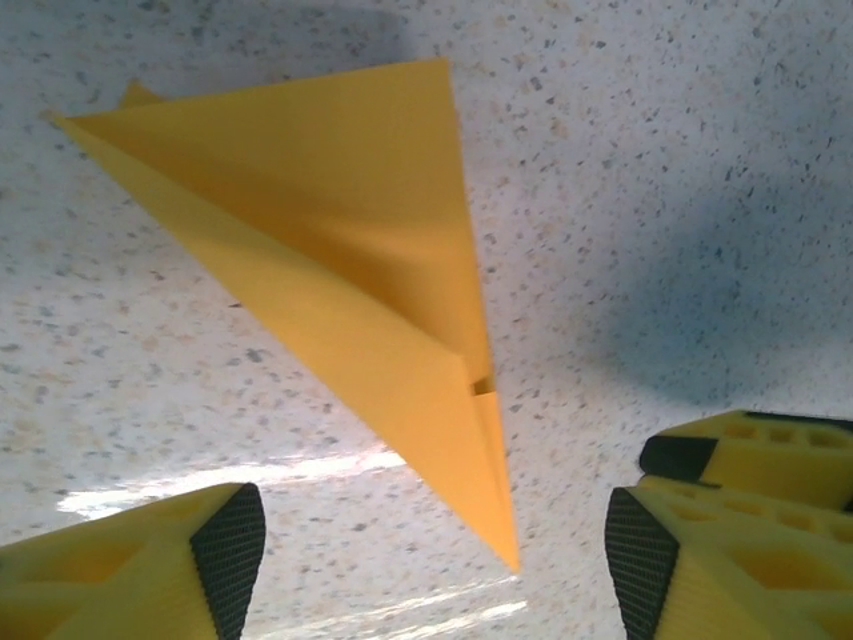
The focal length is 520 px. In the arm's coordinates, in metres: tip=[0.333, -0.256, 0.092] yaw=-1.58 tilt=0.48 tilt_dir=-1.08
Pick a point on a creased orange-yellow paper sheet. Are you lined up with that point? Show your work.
Creased orange-yellow paper sheet: pixel (315, 192)
Where the gripper would land: (329, 371)
Offset right in the picture ≈ -0.003 m
Offset up in the picture ≈ 0.055 m
Picture right, in the arm's axes = (cos(yaw), sin(yaw)) = (cos(-1.58), sin(-1.58)) = (-0.009, -1.000)
Picture up, in the arm's axes = (-sin(yaw), cos(yaw)) = (1.000, -0.009)
Move = offset right × picture right + offset up × picture up = -0.003 × (-0.009, -1.000) + 0.055 × (1.000, -0.009) = (0.055, 0.003) m
New position = tip + move = (0.333, -0.256) + (0.055, 0.003) = (0.388, -0.253) m
Length of the move = √(0.055² + 0.003²) = 0.055 m
Lined up (within 0.02 m)? 0.055 ≥ 0.02, so no
